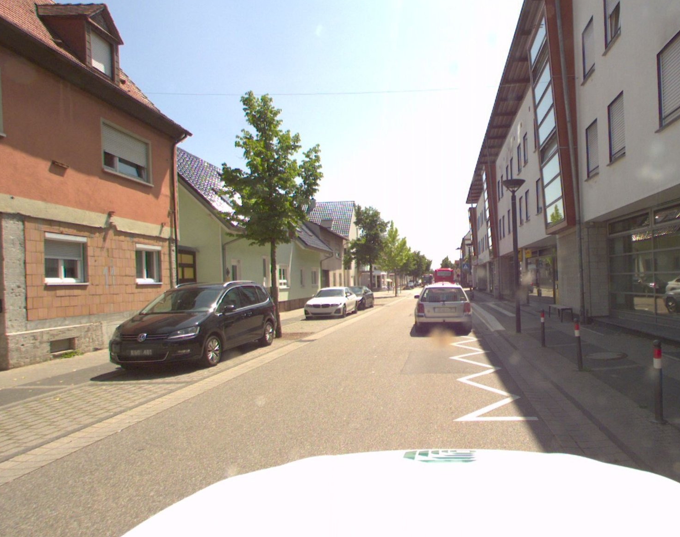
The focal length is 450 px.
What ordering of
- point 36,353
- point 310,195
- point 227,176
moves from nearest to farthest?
1. point 36,353
2. point 227,176
3. point 310,195

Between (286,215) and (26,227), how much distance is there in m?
6.31

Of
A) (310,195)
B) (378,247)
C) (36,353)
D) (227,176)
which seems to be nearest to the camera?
(36,353)

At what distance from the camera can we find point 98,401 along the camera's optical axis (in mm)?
7244

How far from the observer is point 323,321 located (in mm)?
19506

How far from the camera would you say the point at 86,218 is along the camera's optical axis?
43.6ft

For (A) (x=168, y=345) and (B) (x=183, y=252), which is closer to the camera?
(A) (x=168, y=345)

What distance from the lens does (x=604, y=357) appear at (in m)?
7.22

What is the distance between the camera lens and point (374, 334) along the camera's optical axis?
13.5 metres

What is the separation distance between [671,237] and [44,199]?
16460 millimetres

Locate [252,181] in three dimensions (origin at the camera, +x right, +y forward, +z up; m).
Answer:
(-2.41, 14.29, 2.53)

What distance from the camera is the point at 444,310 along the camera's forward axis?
12337 millimetres

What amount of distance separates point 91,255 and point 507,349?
35.9 feet

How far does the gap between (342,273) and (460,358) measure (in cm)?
3637

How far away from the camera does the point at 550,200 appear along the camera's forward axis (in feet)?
49.7

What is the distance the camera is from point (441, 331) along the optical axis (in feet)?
43.4

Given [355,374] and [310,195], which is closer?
[355,374]

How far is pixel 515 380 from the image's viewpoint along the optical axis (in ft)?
21.5

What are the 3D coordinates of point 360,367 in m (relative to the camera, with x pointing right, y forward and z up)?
(0.44, 8.21, -1.78)

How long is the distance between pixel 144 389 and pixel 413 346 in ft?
17.7

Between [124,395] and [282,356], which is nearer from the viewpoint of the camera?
[124,395]

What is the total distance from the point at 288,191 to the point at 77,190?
5288mm

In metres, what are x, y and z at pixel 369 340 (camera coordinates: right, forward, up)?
(0.89, 12.10, -1.91)
